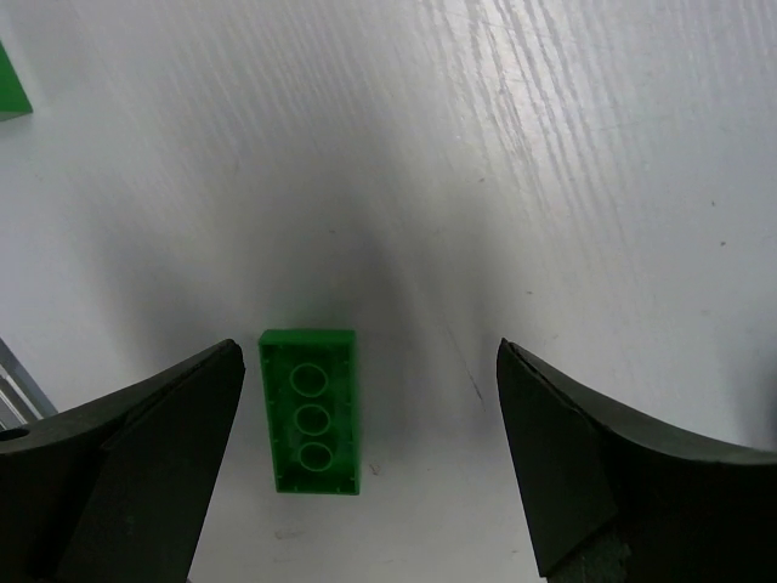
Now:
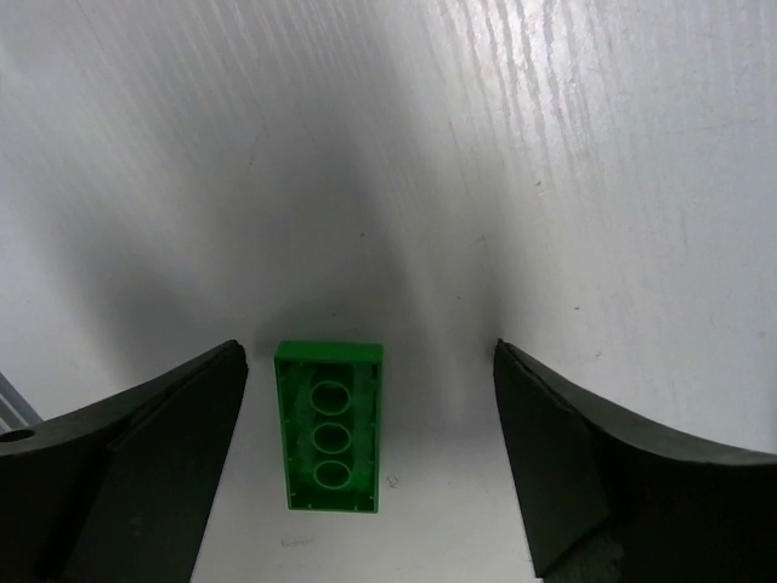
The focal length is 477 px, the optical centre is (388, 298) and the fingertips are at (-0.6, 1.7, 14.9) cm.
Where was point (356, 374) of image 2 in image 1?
[335, 360]
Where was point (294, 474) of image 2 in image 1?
[280, 456]
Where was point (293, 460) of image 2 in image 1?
[279, 442]
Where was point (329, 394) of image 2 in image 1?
[308, 376]
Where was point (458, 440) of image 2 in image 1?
[435, 426]
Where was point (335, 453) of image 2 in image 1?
[317, 435]
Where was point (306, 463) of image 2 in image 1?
[292, 446]
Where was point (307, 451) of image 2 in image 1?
[292, 434]
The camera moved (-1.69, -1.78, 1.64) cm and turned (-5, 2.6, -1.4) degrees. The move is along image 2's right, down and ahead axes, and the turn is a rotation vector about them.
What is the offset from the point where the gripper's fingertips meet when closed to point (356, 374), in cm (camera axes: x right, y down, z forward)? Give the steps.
In image 1: (335, 360)
Lens distortion: small
Corrected for the turn = (335, 360) rotated by (5, -2.6, 1.4) degrees = (312, 317)
Parallax in y = 317 - 374 = -57 px
Pixels from centre = 317 - 298 = 19 px
Depth = (focal length × move down - pixels from centre × move ahead) / parallax = (477 × (-1.78) - 19 × 1.64) / (-57) = (-849.06 - 31.16) / (-57) = -880.22 / (-57) = 15.4 cm
Right of the camera = (x - centre x) × depth / focal length = (356 - 388) × 15.4 / 477 = -1.0 cm
Down from the camera = (y - centre y) × depth / focal length = (374 - 298) × 15.4 / 477 = 2.5 cm
From the fingertips = (right, down, depth) - fingertips = (-1.0, 2.5, 15.4) - (-0.6, 1.7, 14.9) = (-0.4, 0.8, 0.5) cm
If I closed now, would that point be between the fingertips? yes
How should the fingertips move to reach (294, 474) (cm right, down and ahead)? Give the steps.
In image 1: (280, 456)
Lens distortion: small
Corrected for the turn = (280, 456) rotated by (5, -2.6, 1.4) degrees = (257, 410)
Parallax in y = 410 - 474 = -64 px
Pixels from centre = 410 - 298 = 112 px
Depth = (focal length × move down - pixels from centre × move ahead) / parallax = (477 × (-1.78) - 112 × 1.64) / (-64) = (-849.06 - 183.68) / (-64) = -1032.74 / (-64) = 16.1 cm
Right of the camera = (x - centre x) × depth / focal length = (294 - 388) × 16.1 / 477 = -3.2 cm
Down from the camera = (y - centre y) × depth / focal length = (474 - 298) × 16.1 / 477 = 5.9 cm
From the fingertips = (right, down, depth) - fingertips = (-3.2, 5.9, 16.1) - (-0.6, 1.7, 14.9) = (-2.6, 4.2, 1.2) cm
If I closed now, would that point be between the fingertips? no
